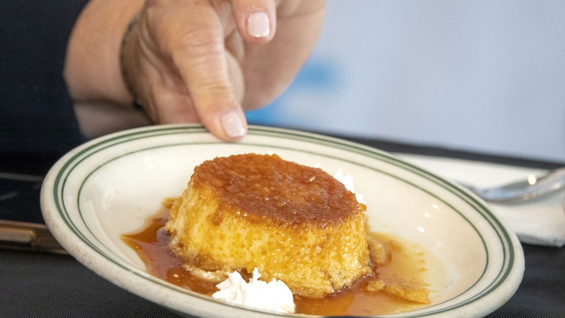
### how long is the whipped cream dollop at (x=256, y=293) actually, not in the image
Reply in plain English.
Best guess, 3.0 cm.

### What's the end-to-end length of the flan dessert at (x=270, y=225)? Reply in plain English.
My estimate is 8.3 cm.

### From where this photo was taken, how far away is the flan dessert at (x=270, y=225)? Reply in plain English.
34.3 cm or so.

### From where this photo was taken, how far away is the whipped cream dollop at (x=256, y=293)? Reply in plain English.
31.7 cm.

